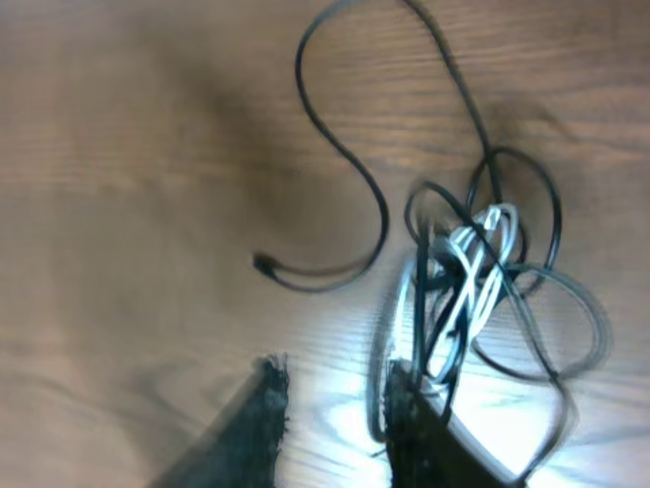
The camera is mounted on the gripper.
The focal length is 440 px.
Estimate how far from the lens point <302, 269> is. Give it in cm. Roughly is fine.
approx. 40 centimetres

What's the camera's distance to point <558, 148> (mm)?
approx. 318 millimetres

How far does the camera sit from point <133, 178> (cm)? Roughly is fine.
approx. 46 centimetres

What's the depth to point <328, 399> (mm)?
approx. 400 millimetres

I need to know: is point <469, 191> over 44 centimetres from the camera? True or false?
false

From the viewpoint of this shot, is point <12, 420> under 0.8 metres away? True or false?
true

